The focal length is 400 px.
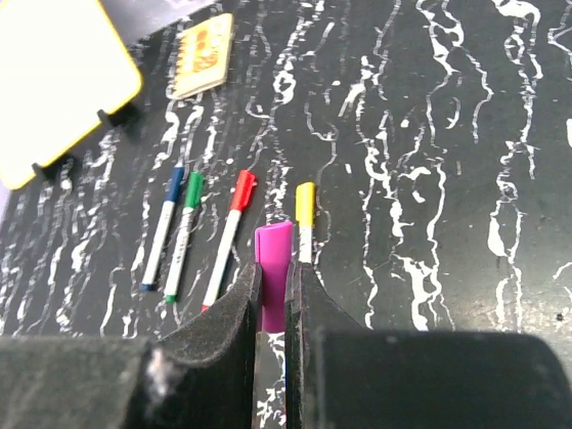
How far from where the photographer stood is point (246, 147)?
0.425m

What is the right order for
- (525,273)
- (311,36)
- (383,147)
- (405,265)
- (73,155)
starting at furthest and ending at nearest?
(73,155)
(311,36)
(383,147)
(405,265)
(525,273)

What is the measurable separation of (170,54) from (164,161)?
0.175m

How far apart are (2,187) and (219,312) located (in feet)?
2.613

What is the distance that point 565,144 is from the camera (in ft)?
0.854

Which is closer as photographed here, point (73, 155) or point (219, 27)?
point (219, 27)

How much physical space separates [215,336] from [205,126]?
1.391ft

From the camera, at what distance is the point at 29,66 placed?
1.915 feet

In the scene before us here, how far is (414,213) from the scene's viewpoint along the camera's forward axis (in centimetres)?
30.2

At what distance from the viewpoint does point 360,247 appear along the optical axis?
1.042 feet

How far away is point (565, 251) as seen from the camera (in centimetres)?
24.1

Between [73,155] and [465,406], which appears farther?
[73,155]

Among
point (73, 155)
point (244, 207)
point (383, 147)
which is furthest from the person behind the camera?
point (73, 155)

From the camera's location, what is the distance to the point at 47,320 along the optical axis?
0.522m

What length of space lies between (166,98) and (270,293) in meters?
0.459

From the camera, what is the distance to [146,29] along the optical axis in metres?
0.624

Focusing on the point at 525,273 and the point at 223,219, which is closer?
the point at 525,273

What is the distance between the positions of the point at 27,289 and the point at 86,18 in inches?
14.95

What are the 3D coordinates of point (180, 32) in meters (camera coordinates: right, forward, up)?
(-0.148, 0.577, 0.257)

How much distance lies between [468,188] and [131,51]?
1.844 feet

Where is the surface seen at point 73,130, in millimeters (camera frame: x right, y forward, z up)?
(-300, 577, 118)

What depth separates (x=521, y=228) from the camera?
0.258 m

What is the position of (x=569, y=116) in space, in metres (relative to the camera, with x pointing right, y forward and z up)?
(0.192, 0.265, 0.067)
